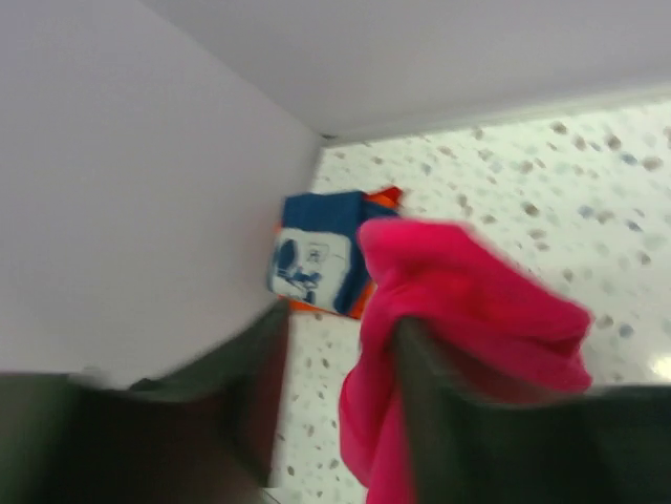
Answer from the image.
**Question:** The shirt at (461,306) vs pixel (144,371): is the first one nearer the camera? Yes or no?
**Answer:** Yes

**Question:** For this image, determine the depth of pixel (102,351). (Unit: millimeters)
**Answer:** 689 millimeters

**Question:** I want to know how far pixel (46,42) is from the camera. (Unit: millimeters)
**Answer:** 591 millimeters

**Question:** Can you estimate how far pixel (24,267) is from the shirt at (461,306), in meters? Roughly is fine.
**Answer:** 0.69 meters

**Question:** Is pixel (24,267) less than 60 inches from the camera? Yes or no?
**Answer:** Yes

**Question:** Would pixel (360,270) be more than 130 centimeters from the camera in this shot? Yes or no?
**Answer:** No

